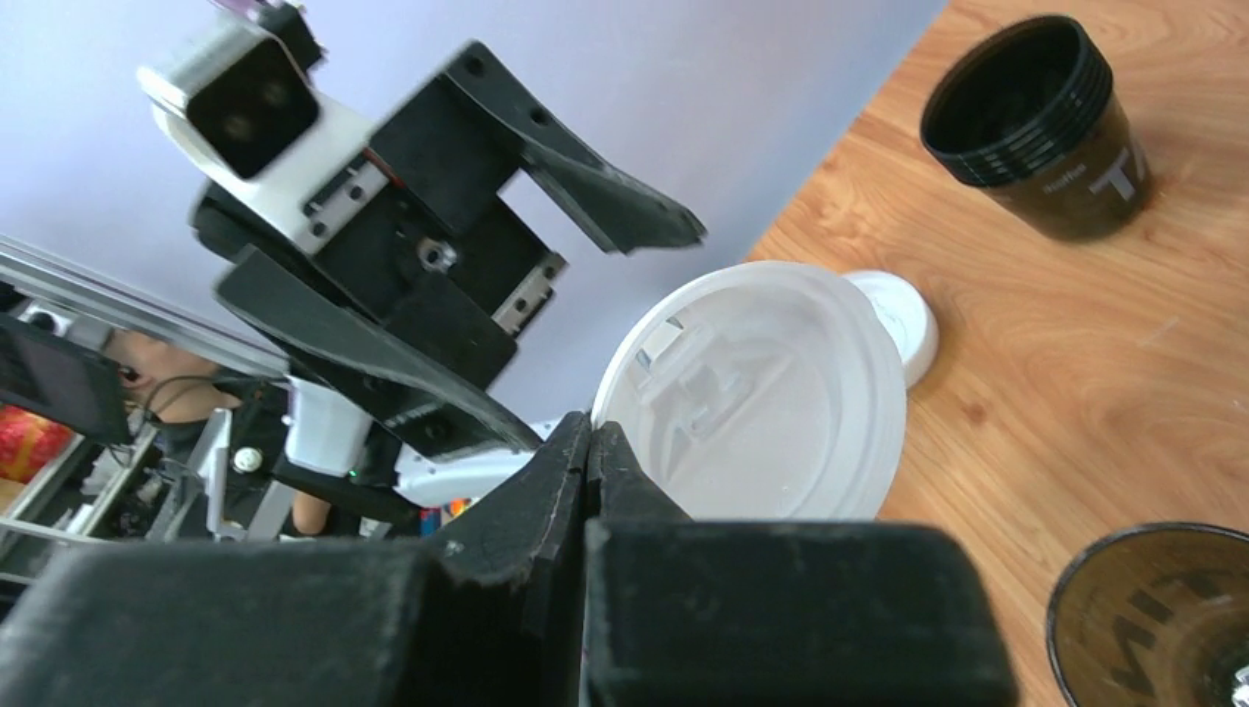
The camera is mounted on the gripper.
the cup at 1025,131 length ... 138 millimetres
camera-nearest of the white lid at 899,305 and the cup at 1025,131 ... the cup
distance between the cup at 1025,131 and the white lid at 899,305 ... 153 millimetres
